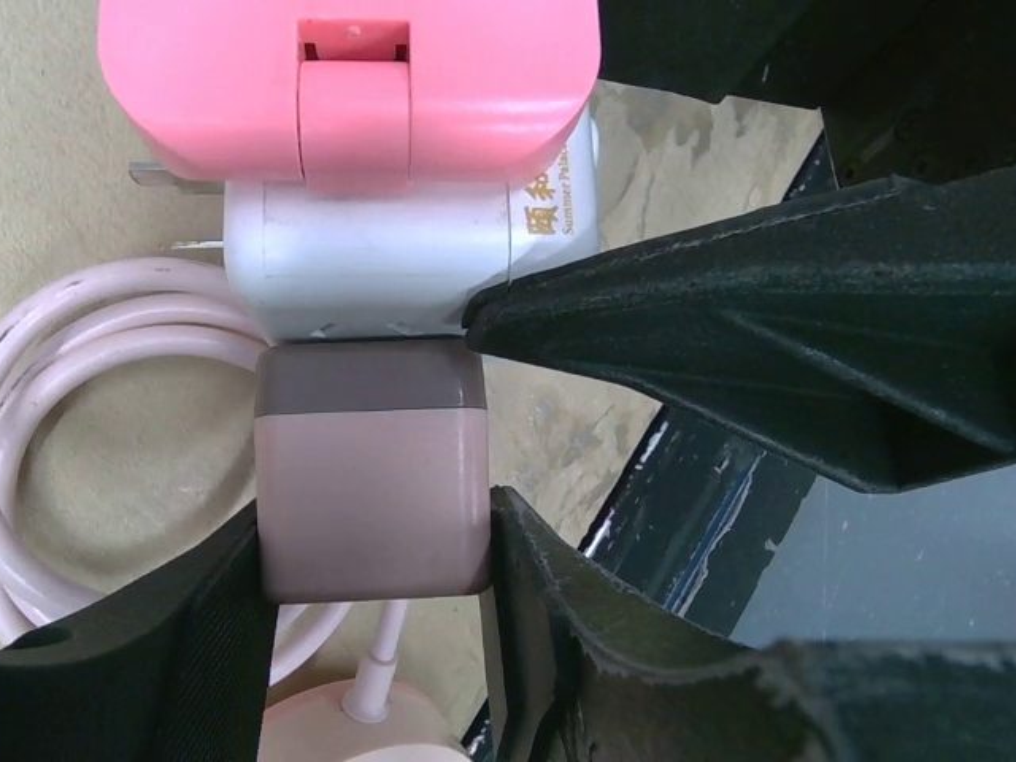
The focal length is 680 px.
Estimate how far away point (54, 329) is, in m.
0.152
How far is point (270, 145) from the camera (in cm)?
8.8
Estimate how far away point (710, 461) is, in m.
0.292
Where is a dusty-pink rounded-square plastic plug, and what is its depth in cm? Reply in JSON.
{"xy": [373, 461], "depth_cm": 11.6}
